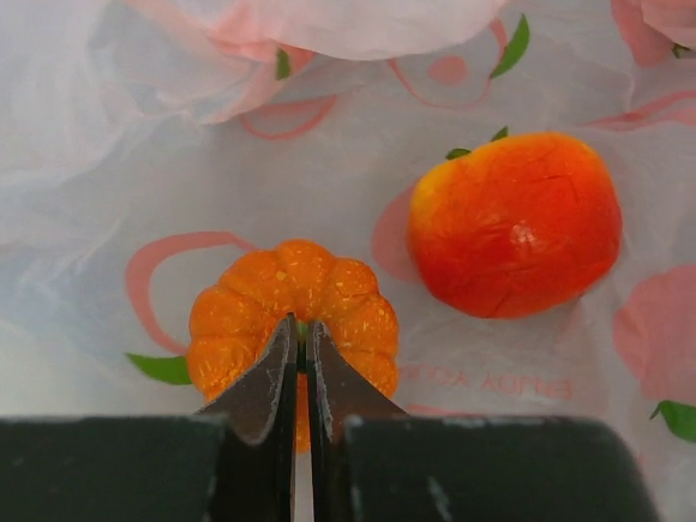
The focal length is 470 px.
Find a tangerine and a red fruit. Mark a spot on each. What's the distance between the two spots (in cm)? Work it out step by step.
Tangerine: at (289, 295), depth ≈ 15.7 cm
Red fruit: at (517, 223), depth ≈ 15.7 cm
Gap in the image plane ≈ 8.0 cm
Depth gap = 15.7 − 15.7 = 0.0 cm
Distance = √(gap in the image plane² + depth gap²) = √(8.0² + 0.0²) = 8.0 cm
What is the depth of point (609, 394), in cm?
19.4
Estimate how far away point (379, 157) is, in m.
0.255
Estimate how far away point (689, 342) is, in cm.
19.3
